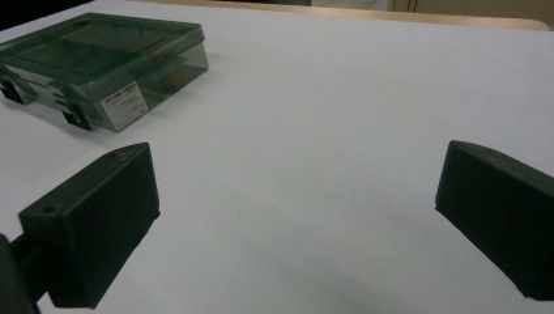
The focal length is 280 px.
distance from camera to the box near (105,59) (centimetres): 24.8
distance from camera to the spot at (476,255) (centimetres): 13.0
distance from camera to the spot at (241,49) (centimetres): 34.7
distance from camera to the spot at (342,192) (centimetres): 16.6
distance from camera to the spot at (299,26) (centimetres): 37.9
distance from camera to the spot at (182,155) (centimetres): 20.8
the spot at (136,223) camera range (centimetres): 7.7
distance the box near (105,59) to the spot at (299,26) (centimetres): 24.2
